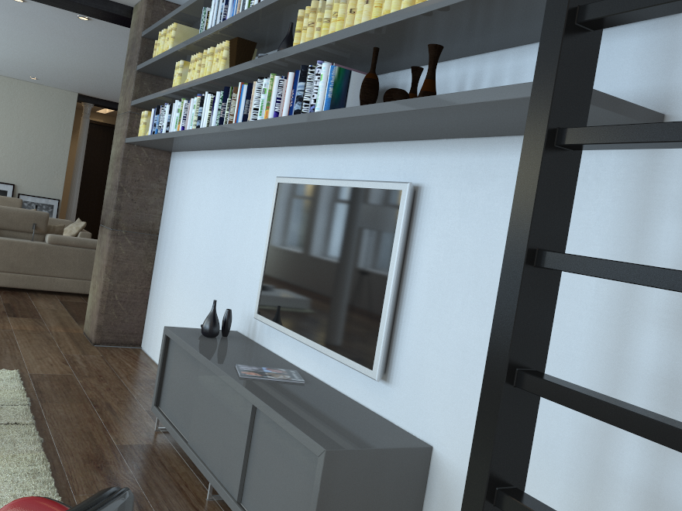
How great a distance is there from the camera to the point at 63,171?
12.8 m

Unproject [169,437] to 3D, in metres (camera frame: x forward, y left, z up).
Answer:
(3.94, 0.98, -1.03)

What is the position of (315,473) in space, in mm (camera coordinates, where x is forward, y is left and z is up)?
(2400, 90, -756)

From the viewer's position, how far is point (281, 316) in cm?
358

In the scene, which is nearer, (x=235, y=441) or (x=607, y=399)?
(x=607, y=399)

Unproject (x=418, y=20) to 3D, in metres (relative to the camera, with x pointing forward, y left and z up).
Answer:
(2.27, -0.26, 0.78)

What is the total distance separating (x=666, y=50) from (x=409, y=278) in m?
1.27

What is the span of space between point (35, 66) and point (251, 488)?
9.64 meters

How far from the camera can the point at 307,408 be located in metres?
2.75

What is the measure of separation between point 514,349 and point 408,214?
1.31 m

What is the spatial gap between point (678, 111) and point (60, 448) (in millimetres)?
3182

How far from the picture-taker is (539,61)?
1.53 meters

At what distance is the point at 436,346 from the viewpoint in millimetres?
2560

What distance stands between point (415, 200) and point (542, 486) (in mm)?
1202

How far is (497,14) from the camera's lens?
2.08 m

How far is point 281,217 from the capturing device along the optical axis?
3.73 meters

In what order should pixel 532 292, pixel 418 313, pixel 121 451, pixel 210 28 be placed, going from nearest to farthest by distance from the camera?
pixel 532 292
pixel 418 313
pixel 121 451
pixel 210 28

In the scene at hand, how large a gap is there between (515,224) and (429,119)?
86 cm

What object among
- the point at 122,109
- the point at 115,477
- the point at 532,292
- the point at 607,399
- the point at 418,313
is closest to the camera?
the point at 607,399

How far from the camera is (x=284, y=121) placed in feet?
9.92

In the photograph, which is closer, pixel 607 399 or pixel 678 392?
pixel 607 399

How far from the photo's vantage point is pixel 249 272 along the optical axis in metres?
4.18
